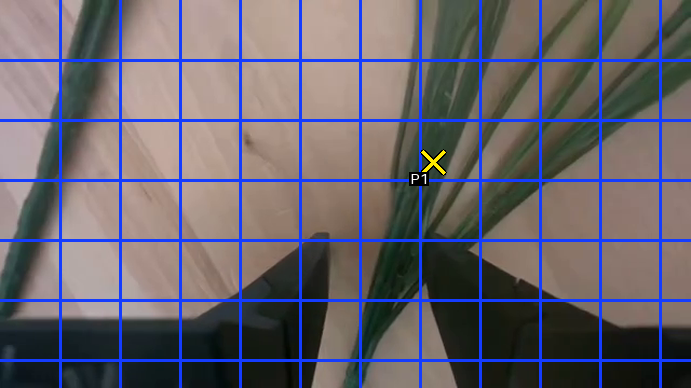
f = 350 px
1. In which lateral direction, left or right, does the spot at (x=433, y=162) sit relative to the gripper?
Right
